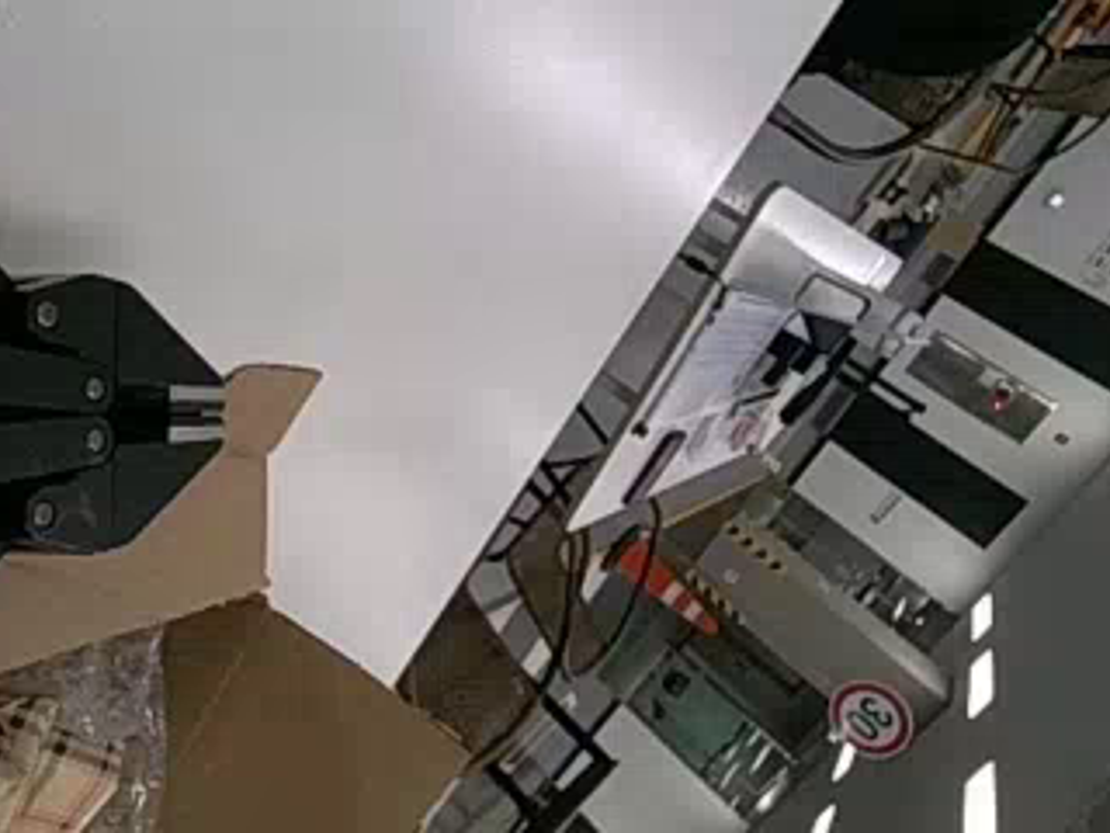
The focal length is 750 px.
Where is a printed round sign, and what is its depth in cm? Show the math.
Pixel: (868, 706)
Edge pixels: (848, 741), (898, 692)
Size in the image = sqrt((898 - 848)^2 + (741 - 692)^2) = 70 px
Actual size ≈ 42.9 cm
Depth = focal length * actual size / size in the image = 750 * 42.9 / 70 = 459.6 cm
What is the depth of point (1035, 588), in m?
7.234
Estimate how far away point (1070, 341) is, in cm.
831.1
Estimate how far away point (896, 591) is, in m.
9.235
